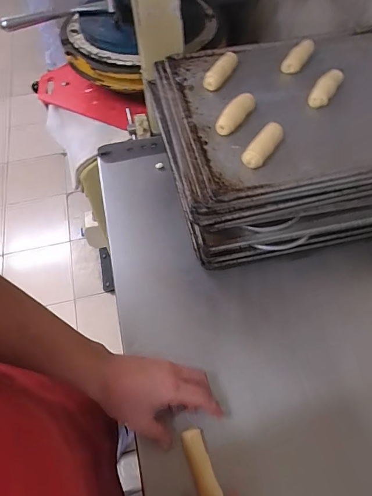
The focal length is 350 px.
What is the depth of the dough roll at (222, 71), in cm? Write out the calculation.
Edge pixels: (235, 54), (205, 89)
True size: about 7.7 cm
Size in pixels = sqrt((235 - 205)^2 + (89 - 54)^2) = 46 px
Distance from the camera = focal length * true size / size in pixels = 350 * 7.7 / 46 = 58.6 cm
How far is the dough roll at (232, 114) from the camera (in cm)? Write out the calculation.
Edge pixels: (251, 94), (218, 134)
True size: about 7.8 cm
Size in pixels = sqrt((251 - 218)^2 + (134 - 94)^2) = 52 px
Distance from the camera = focal length * true size / size in pixels = 350 * 7.8 / 52 = 52.5 cm
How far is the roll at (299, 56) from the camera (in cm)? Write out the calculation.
Edge pixels: (311, 39), (285, 74)
True size: about 7.5 cm
Size in pixels = sqrt((311 - 285)^2 + (74 - 39)^2) = 44 px
Distance from the camera = focal length * true size / size in pixels = 350 * 7.5 / 44 = 59.7 cm
